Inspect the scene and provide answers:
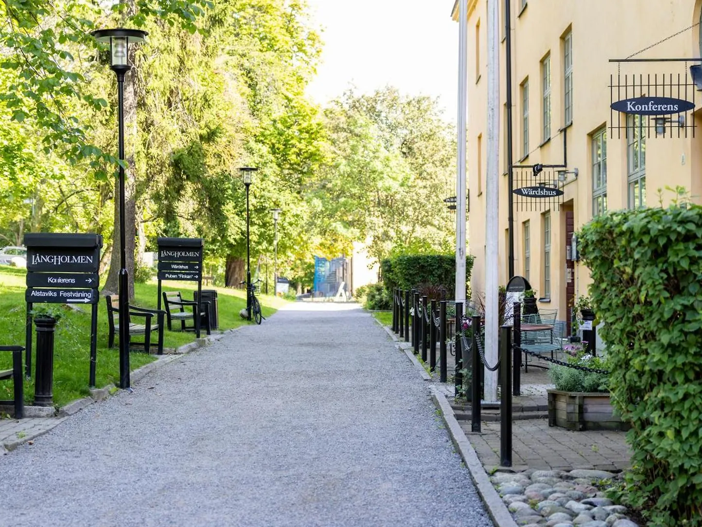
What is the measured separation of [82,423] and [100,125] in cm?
1543

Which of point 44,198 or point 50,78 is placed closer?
point 50,78

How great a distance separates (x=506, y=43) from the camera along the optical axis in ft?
63.7

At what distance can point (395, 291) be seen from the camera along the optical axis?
74.1 feet

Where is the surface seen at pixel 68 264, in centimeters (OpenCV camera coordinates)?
(-336, 1, 1076)

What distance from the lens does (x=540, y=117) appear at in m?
20.1

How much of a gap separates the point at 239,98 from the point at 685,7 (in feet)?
60.4

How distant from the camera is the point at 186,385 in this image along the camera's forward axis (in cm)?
1212

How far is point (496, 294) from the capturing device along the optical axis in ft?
31.7

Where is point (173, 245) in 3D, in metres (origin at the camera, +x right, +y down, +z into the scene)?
(-3.88, -0.40, 19.81)

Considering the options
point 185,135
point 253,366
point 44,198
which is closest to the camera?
point 253,366

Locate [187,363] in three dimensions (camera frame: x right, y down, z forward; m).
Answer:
(-2.65, 1.62, 14.77)

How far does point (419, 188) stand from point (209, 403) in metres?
34.5

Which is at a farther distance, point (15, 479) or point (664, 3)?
point (664, 3)

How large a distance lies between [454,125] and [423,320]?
3336cm

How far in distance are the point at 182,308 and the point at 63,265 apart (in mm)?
10385

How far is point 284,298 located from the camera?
51.5 metres

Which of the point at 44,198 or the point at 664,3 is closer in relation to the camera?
the point at 664,3

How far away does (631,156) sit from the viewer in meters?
14.1

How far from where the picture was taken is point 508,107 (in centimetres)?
1900

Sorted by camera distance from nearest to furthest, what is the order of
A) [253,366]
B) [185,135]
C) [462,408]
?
[462,408] < [253,366] < [185,135]

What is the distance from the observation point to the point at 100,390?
10758 mm

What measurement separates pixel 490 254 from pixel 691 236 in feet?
17.1
